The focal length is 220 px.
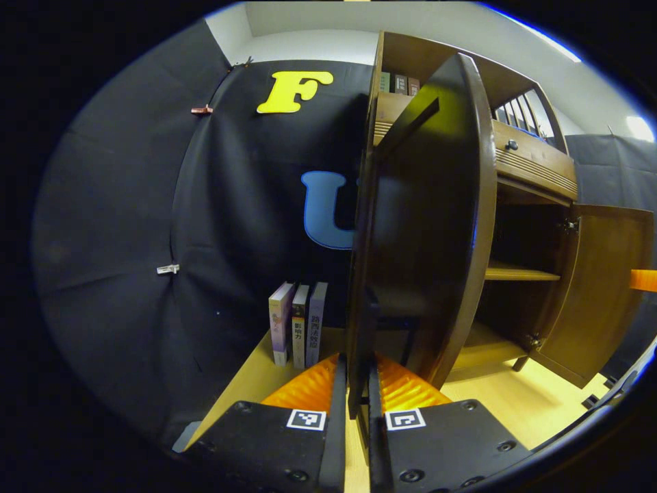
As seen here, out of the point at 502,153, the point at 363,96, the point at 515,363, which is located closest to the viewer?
the point at 502,153

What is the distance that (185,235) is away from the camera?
0.758 meters

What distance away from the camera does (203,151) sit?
0.732 m

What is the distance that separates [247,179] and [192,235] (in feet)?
1.107

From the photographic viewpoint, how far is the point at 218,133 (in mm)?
729

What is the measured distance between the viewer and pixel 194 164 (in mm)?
727

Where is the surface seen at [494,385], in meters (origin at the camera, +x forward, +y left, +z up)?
(0.365, -0.462, -0.464)

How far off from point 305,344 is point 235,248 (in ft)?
1.608

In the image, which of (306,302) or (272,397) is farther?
(306,302)

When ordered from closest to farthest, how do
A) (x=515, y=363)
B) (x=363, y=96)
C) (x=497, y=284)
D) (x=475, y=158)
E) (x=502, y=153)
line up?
(x=475, y=158)
(x=502, y=153)
(x=515, y=363)
(x=497, y=284)
(x=363, y=96)

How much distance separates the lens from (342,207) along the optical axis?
78.0 cm

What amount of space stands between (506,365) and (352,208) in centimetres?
86.3

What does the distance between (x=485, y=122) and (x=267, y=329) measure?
98.1 cm

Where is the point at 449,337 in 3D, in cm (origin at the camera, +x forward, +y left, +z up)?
(8.4, -5.7, -5.0)

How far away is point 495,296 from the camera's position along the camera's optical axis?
63.4 centimetres

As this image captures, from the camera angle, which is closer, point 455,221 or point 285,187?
point 455,221

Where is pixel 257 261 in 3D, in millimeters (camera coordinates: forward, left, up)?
(812, 274, -63)

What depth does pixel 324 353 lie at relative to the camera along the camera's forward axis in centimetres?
61.3

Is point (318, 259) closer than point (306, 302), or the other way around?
point (306, 302)

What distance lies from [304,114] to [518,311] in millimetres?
1149

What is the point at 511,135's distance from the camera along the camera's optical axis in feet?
0.955

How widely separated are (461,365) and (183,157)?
125.8cm

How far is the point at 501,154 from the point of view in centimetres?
30.3
